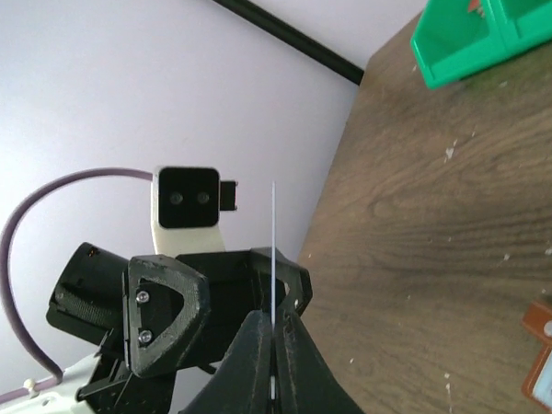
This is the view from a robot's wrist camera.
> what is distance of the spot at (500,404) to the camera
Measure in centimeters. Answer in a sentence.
The spot at (500,404) has a depth from the camera of 25.3 centimeters.
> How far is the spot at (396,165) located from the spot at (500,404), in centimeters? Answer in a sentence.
The segment joining the spot at (396,165) and the spot at (500,404) has a length of 33.3 centimeters.
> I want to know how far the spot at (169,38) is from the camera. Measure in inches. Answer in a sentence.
The camera sees the spot at (169,38) at a depth of 29.9 inches.
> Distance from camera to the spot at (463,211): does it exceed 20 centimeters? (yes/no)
yes
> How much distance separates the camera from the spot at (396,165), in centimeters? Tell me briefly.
The spot at (396,165) sits 52.0 centimeters from the camera.
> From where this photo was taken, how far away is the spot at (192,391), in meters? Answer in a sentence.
From the lens, the spot at (192,391) is about 0.668 meters away.
